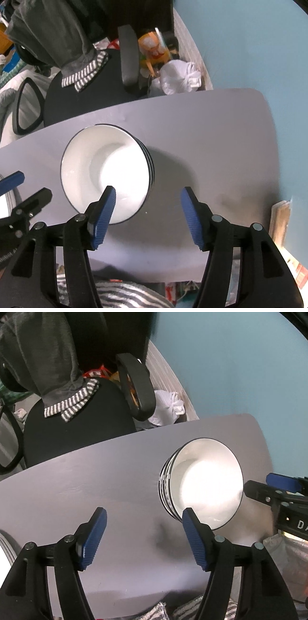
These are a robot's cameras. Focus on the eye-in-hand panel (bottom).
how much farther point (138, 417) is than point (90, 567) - 199 mm
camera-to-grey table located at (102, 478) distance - 228 mm
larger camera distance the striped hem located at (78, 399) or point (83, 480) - The striped hem located at (78, 399)
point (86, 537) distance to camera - 71 mm
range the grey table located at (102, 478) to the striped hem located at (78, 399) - 396 mm
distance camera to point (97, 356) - 622 mm
